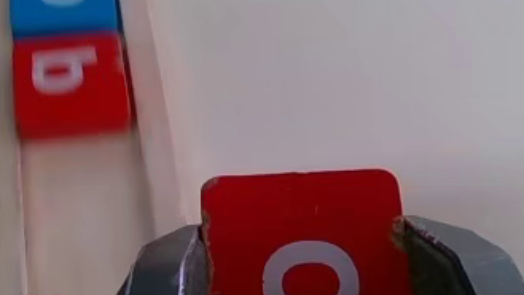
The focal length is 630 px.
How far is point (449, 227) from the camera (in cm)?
9.3
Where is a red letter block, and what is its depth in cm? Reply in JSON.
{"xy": [309, 283], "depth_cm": 9.5}
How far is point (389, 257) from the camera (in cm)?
9.6
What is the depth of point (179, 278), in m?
0.082
